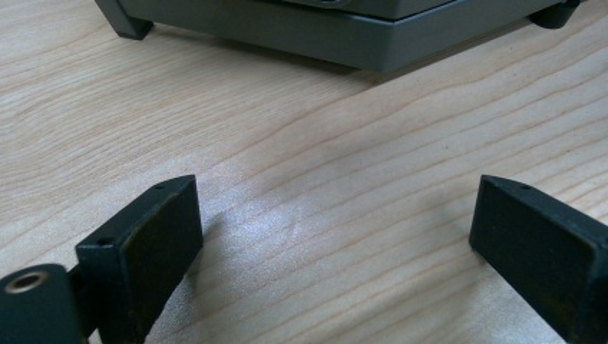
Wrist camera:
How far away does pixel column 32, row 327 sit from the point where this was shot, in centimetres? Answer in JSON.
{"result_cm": 4.9}
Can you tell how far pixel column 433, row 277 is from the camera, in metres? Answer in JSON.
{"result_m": 0.124}
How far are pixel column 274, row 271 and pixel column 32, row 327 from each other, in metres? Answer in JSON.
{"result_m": 0.084}
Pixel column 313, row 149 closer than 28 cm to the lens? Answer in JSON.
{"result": true}
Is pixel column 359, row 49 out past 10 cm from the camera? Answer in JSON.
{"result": true}
